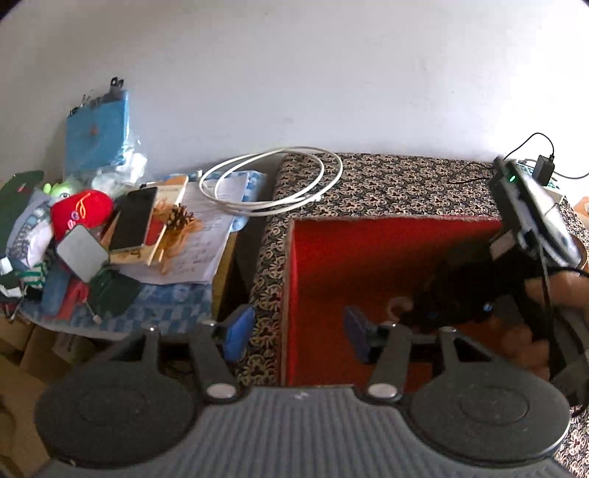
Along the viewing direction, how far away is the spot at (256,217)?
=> around 50.0 centimeters
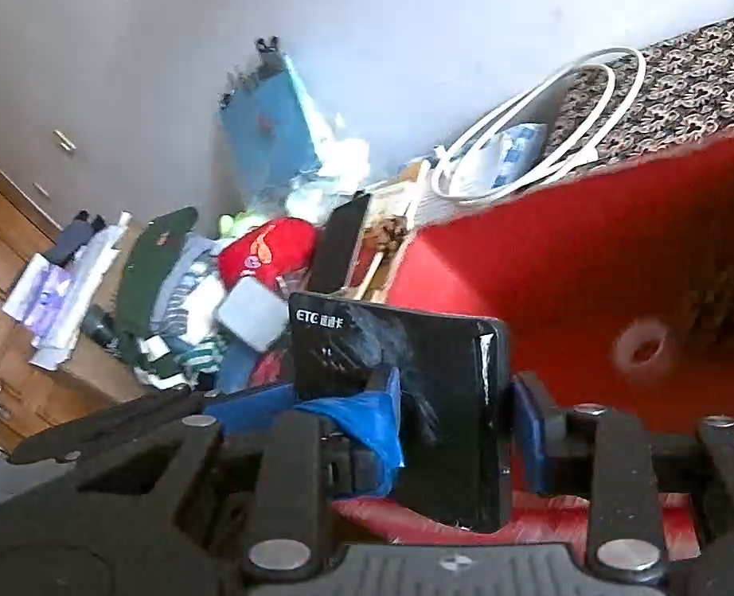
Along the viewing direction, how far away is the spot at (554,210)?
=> around 32.9 centimeters
